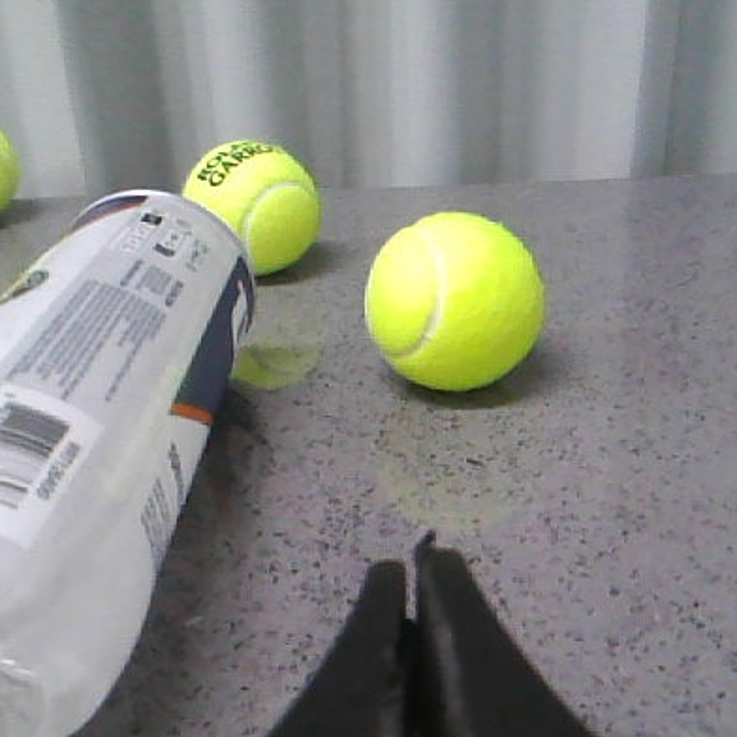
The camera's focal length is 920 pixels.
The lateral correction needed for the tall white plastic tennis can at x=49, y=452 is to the left.
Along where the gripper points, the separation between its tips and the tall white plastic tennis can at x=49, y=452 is 8.0 cm.
